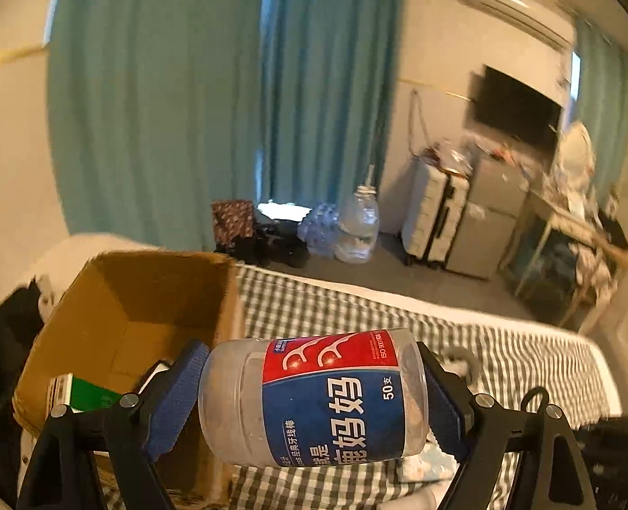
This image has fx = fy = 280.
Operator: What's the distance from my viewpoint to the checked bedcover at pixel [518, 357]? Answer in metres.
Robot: about 0.38m
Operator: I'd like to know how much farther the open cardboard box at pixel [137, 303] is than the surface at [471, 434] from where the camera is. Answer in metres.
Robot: about 0.30m
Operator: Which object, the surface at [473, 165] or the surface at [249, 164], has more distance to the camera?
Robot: the surface at [249, 164]
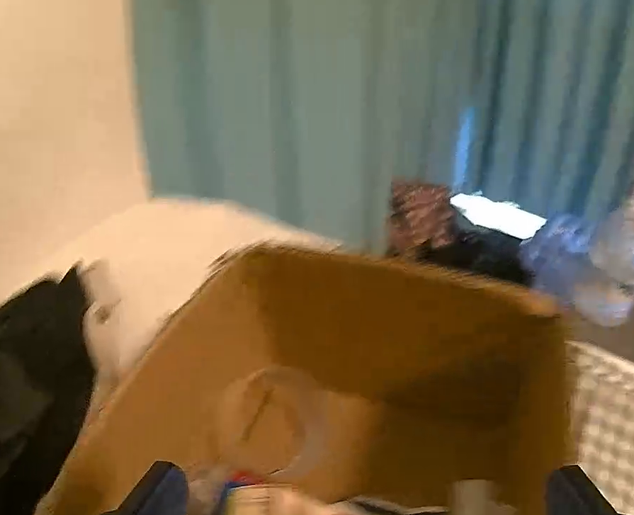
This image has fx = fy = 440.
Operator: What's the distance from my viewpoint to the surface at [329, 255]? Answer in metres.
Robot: about 0.27m
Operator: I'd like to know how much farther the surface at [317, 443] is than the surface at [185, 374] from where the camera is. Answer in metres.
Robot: about 0.07m
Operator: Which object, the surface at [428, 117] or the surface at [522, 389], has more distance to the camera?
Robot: the surface at [428, 117]
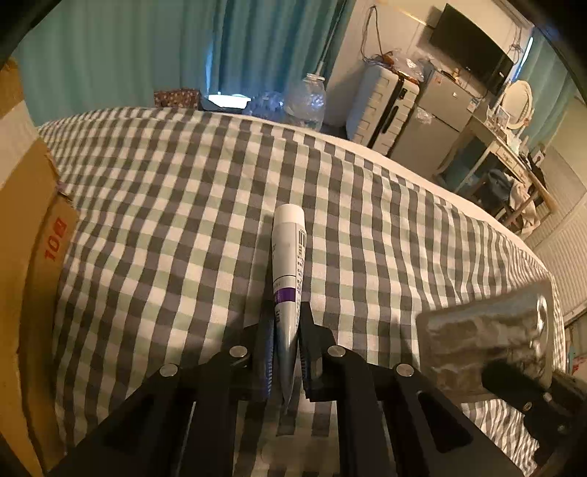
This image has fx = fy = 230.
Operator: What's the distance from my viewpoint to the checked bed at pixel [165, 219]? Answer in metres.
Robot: about 0.13m
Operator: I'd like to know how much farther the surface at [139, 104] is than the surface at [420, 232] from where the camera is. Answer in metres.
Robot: about 0.56m
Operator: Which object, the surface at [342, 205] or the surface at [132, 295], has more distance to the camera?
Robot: the surface at [342, 205]
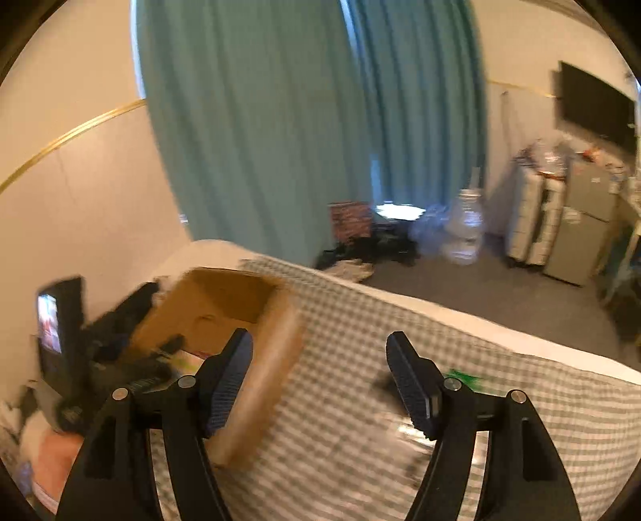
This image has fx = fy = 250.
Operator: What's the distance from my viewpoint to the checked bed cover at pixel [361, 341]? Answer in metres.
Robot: about 0.40m
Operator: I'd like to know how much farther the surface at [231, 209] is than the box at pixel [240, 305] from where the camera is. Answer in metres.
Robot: about 0.53m
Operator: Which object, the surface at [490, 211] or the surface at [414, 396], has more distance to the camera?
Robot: the surface at [490, 211]
